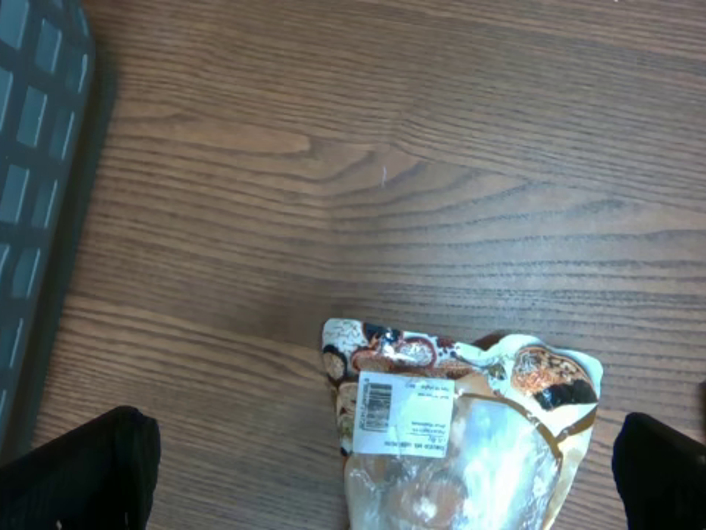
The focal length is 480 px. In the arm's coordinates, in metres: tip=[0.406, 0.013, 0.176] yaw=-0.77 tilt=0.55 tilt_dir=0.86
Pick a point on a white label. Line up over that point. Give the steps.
White label: pixel (405, 404)
Where the gripper would land: (390, 358)
Offset right in the image ≈ 0.008 m
Offset up in the image ≈ -0.021 m
Image right, in the arm's axes = (cos(yaw), sin(yaw)) = (cos(-0.77), sin(-0.77)) = (0.718, -0.696)
Image up, in the arm's axes = (-sin(yaw), cos(yaw)) = (0.696, 0.718)
Move = offset right * image right + offset up * image up = 0.008 * (0.718, -0.696) + (-0.021) * (0.696, 0.718) = (-0.009, -0.021) m
New position = tip + move = (0.406, 0.013) + (-0.009, -0.021) = (0.397, -0.008) m
Distance to move = sqrt((-0.009)^2 + (-0.021)^2) = 0.023 m
Lined up before the move (within 0.02 m)? 0.023 >= 0.02, so no
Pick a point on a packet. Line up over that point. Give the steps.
Packet: pixel (464, 418)
Where the gripper would land: (390, 358)
Offset right in the image ≈ 0.038 m
Offset up in the image ≈ -0.029 m
Image right, in the arm's axes = (cos(yaw), sin(yaw)) = (cos(-0.77), sin(-0.77)) = (0.718, -0.696)
Image up, in the arm's axes = (-sin(yaw), cos(yaw)) = (0.696, 0.718)
Move = offset right * image right + offset up * image up = 0.038 * (0.718, -0.696) + (-0.029) * (0.696, 0.718) = (0.007, -0.047) m
New position = tip + move = (0.406, 0.013) + (0.007, -0.047) = (0.413, -0.034) m
Distance to move = sqrt(0.007^2 + (-0.047)^2) = 0.048 m
Lined up before the move (within 0.02 m)? 0.048 >= 0.02, so no
